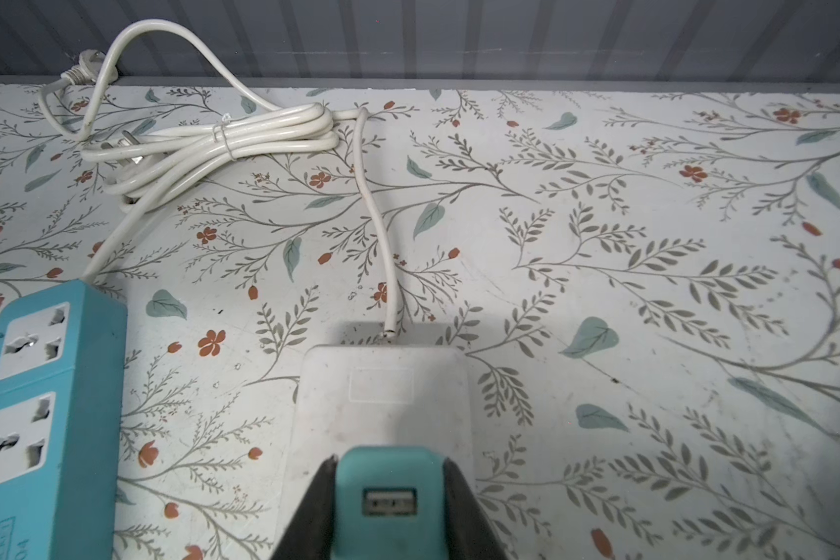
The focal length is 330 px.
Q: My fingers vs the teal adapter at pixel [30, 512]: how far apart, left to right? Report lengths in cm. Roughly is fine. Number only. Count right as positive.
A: -15
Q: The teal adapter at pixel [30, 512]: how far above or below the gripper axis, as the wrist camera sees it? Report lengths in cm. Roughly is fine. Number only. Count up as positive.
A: -5
